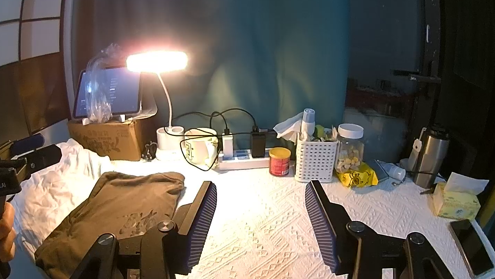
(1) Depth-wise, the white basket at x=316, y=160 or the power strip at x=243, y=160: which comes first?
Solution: The white basket
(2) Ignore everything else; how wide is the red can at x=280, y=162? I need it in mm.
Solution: ~55 mm
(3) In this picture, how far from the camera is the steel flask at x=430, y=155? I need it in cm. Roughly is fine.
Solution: ~42 cm
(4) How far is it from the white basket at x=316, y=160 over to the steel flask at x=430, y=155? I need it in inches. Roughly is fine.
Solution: ~12 in
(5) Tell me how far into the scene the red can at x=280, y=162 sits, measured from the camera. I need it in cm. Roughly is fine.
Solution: ~54 cm
